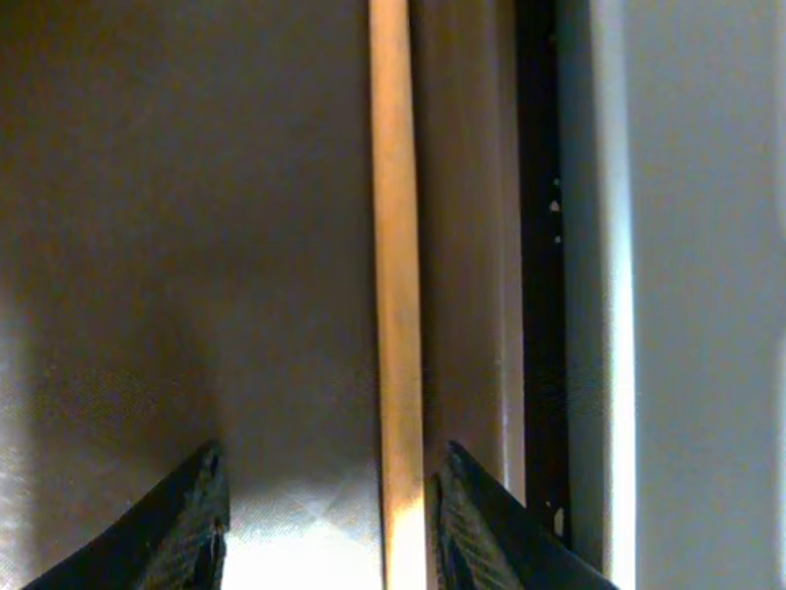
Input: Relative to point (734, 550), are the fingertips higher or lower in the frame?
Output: Higher.
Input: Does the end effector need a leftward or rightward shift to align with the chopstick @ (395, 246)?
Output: Right.
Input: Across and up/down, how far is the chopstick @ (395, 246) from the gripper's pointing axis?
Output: 13 millimetres to the right; 37 millimetres up.
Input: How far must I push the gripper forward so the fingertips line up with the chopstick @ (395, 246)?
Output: ~23 millimetres.
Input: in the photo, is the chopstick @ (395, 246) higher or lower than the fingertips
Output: Higher.
